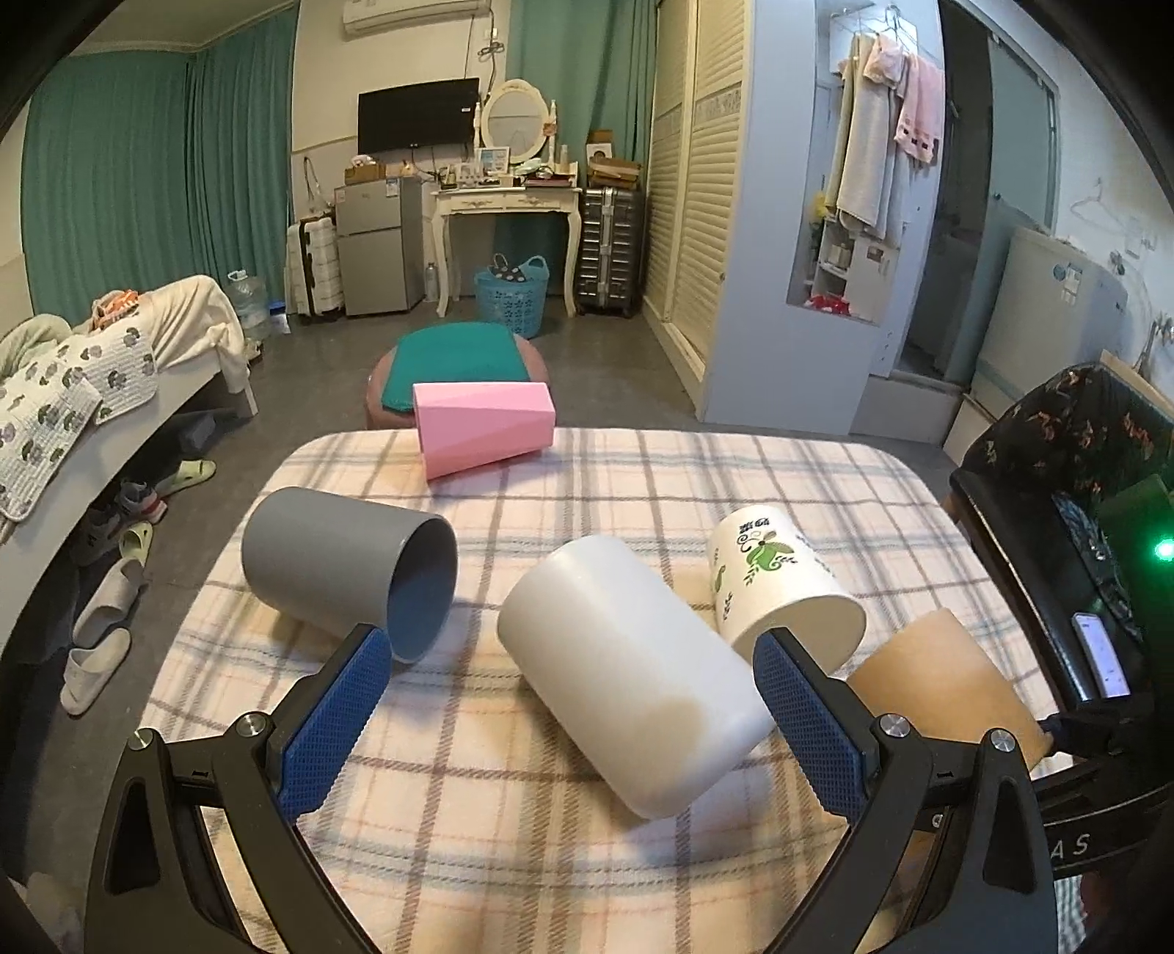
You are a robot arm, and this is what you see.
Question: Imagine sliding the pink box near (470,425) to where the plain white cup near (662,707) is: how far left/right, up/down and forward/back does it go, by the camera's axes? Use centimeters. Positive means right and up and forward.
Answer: (+9.6, -11.7, -16.8)

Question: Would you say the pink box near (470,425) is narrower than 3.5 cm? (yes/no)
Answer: no

